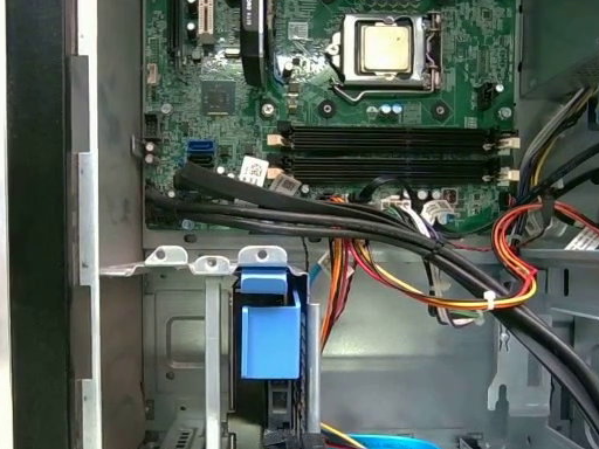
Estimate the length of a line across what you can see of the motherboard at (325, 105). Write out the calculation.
True size ≈ 24.6 cm
Opposite edges: (143, 105), (513, 105)
Apparent size = 513 - 143 = 370 px
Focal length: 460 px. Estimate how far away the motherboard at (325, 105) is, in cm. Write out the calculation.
Depth = focal length × true size / apparent size = 460 × 24.6 / 370 = 30.6 cm
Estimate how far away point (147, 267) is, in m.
0.17
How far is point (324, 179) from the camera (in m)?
0.30
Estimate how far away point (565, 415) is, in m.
0.32
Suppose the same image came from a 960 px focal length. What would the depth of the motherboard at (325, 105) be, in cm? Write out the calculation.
Depth = focal length × true size / apparent size = 960 × 24.6 / 370 = 63.8 cm
